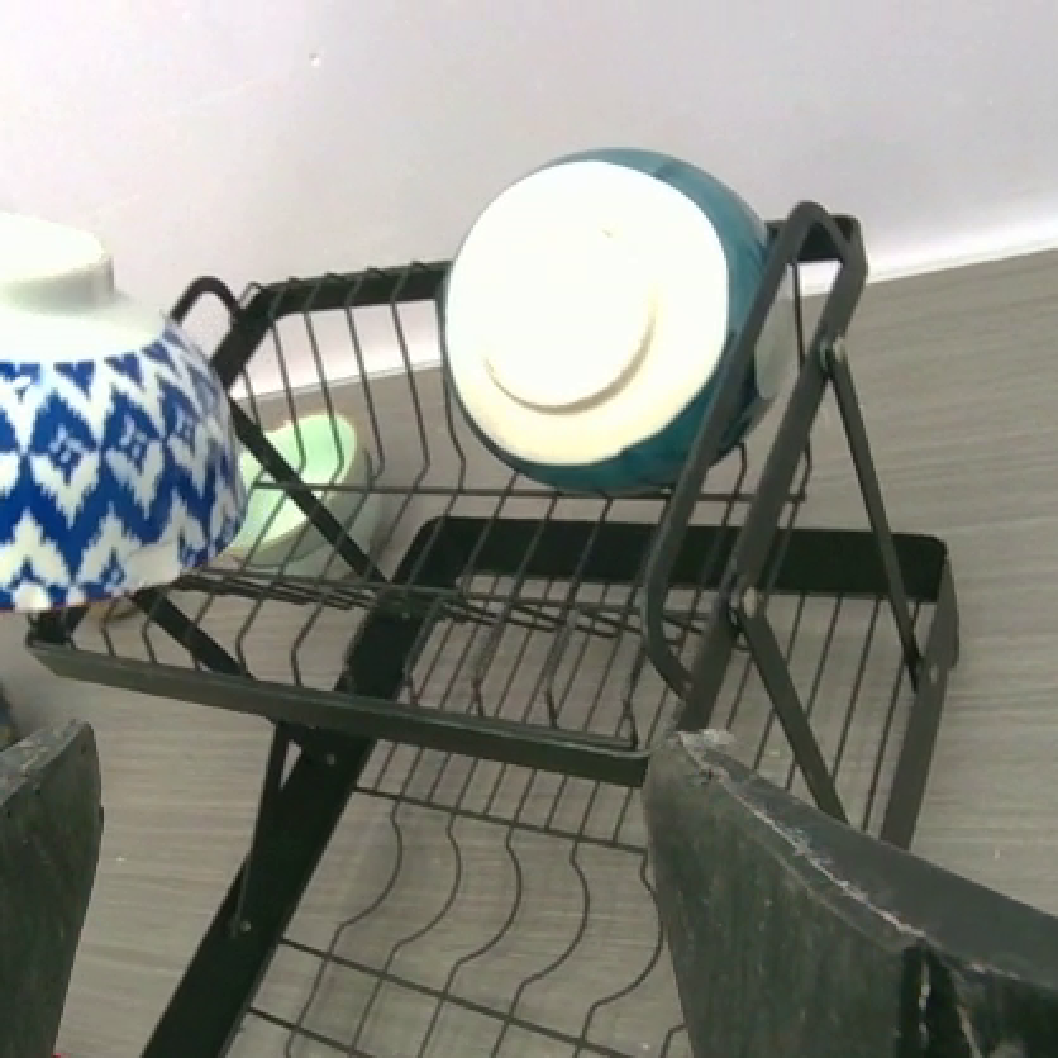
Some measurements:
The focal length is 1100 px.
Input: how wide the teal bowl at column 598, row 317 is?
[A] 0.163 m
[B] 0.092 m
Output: B
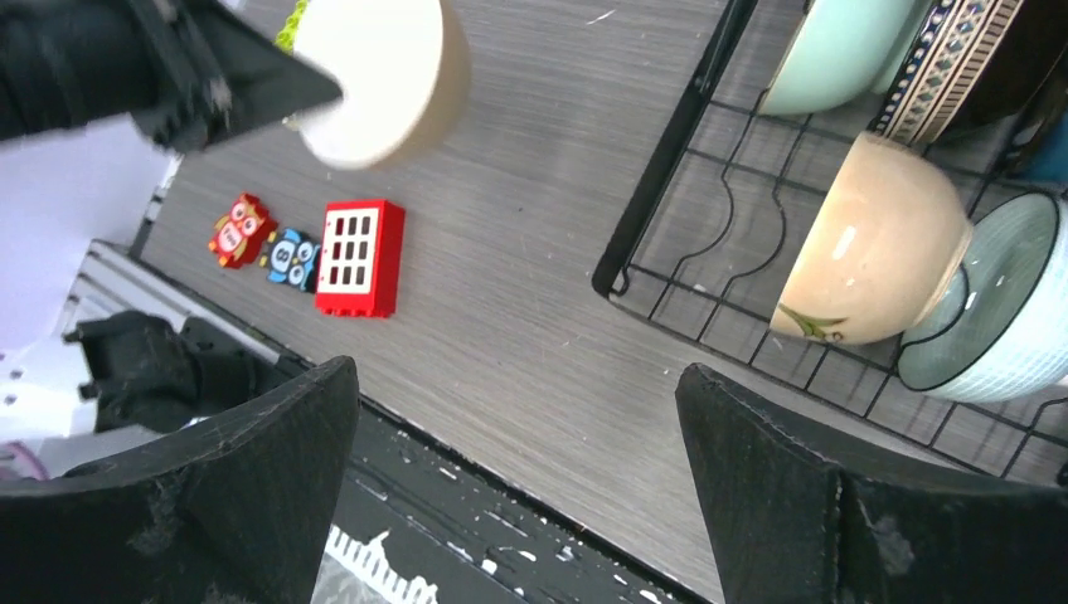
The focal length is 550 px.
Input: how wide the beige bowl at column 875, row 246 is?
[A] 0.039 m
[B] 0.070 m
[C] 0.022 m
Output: B
